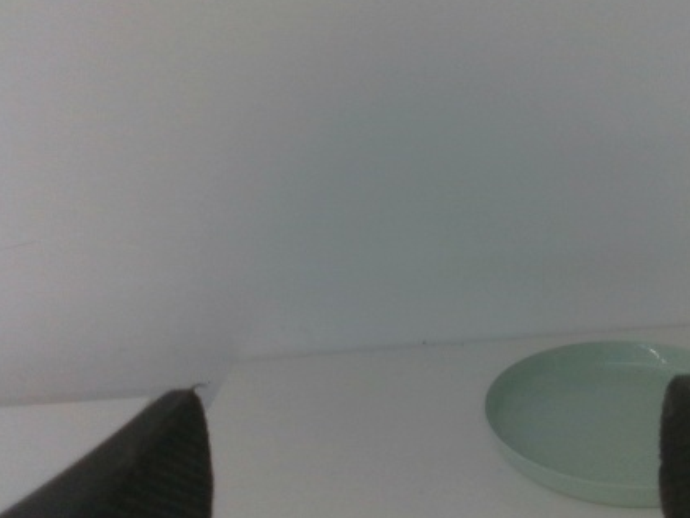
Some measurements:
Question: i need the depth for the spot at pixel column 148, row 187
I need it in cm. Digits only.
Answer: 63.3

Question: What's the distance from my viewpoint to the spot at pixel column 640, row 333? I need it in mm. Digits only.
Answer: 628

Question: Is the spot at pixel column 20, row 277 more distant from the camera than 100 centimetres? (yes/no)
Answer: no

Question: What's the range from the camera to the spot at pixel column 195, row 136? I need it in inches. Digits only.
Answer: 24.2

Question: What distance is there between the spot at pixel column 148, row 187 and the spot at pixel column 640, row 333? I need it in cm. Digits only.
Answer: 43.6

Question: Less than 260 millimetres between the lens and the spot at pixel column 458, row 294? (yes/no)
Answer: no

